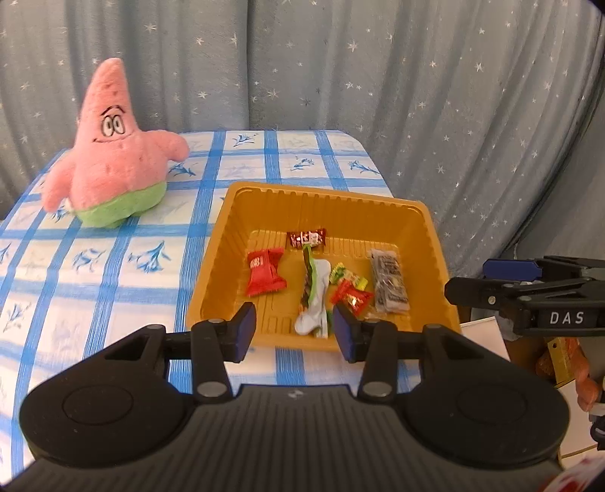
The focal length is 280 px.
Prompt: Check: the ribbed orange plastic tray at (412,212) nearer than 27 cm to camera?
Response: no

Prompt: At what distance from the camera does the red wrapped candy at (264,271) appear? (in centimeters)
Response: 33 cm

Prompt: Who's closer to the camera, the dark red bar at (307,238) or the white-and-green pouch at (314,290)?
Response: the white-and-green pouch

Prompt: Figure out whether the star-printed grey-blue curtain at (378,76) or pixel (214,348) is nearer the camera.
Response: pixel (214,348)

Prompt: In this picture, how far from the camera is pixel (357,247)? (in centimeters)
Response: 40 cm

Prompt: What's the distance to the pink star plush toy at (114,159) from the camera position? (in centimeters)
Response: 31 cm

